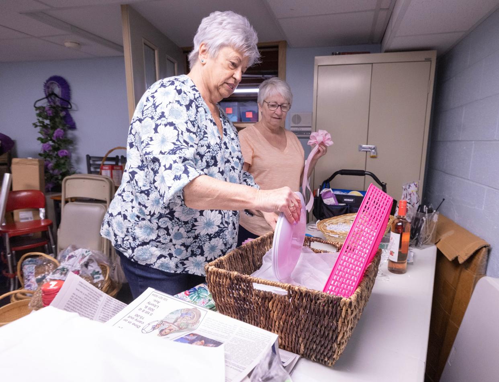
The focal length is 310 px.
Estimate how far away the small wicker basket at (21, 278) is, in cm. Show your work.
Edges: (51, 255), (10, 301)
True size ≈ 36.3 cm
Apparent size = √((51 − 10)² + (301 − 255)²) = 62 px
Depth = focal length × true size / apparent size = 310 × 36.3 / 62 = 181.5 cm
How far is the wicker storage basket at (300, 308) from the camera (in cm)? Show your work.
Edges: (205, 266), (357, 324)
True size ≈ 33.4 cm
Apparent size = √((357 − 205)² + (324 − 266)²) = 163 px
Depth = focal length × true size / apparent size = 310 × 33.4 / 163 = 63.5 cm
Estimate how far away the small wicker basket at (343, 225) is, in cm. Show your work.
Edges: (321, 232), (393, 216)
True size ≈ 35.3 cm
Apparent size = √((393 − 321)² + (232 − 216)²) = 74 px
Depth = focal length × true size / apparent size = 310 × 35.3 / 74 = 147.9 cm
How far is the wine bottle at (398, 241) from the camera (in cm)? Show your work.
Edges: (404, 199), (395, 273)
True size ≈ 29.1 cm
Apparent size = √((404 − 395)² + (273 − 199)²) = 75 px
Depth = focal length × true size / apparent size = 310 × 29.1 / 75 = 120.3 cm
